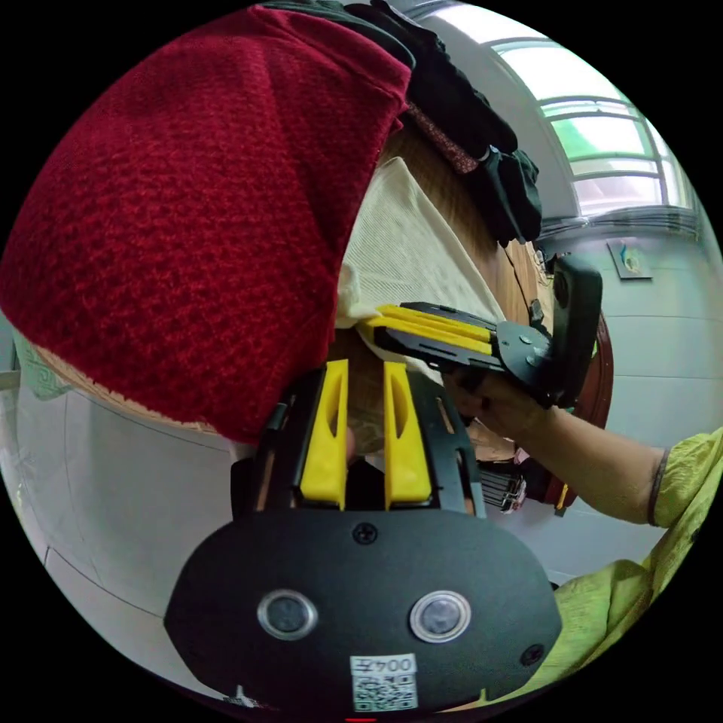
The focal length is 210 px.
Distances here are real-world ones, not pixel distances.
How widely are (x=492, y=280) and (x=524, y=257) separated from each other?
0.845 metres

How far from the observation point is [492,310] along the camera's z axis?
452 mm

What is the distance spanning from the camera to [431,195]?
0.361 m

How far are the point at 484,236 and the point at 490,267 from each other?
4.32 inches

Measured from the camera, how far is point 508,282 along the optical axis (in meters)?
0.688

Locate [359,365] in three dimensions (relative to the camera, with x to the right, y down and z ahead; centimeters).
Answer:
(-0.6, -0.5, 24.4)

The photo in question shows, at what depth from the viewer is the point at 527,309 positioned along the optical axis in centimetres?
92.2

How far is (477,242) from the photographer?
49.5 centimetres

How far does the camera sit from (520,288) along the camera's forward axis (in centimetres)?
83.0

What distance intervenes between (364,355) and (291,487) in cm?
19.5

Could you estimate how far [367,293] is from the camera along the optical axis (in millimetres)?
242

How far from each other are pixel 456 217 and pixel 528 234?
1.116 feet

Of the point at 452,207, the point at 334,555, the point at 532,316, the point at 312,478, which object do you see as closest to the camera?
the point at 334,555

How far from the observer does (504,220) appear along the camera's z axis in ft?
1.667

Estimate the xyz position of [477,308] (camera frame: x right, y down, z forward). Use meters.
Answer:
(0.244, -0.132, 0.413)

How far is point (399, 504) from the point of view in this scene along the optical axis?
6.1cm

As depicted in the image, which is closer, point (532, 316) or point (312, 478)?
point (312, 478)

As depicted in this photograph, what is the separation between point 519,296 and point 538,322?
292mm

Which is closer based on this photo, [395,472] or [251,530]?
[251,530]

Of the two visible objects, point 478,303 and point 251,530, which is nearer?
point 251,530

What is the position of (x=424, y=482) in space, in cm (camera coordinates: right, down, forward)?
(2.0, 3.9, 6.5)

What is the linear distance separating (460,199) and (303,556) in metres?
0.723

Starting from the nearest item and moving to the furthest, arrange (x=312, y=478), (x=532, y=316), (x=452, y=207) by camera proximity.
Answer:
(x=312, y=478), (x=452, y=207), (x=532, y=316)
